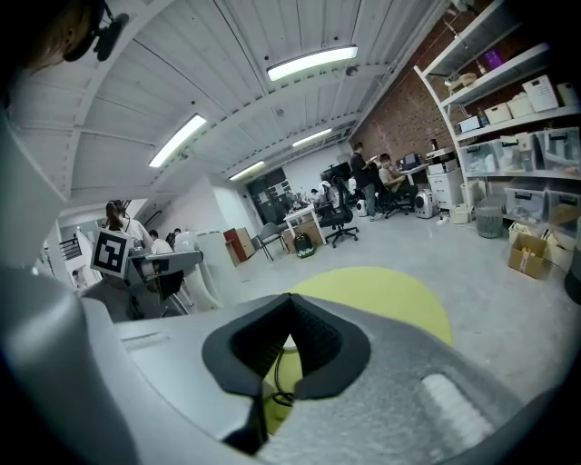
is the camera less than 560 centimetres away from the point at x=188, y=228 yes
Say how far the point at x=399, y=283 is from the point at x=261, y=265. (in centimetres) 279.1 centimetres
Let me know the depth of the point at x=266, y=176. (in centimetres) 460.9 centimetres
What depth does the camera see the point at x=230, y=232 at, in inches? 145.5 inches
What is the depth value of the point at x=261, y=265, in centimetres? 284.6 centimetres
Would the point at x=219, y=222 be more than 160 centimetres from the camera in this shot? yes
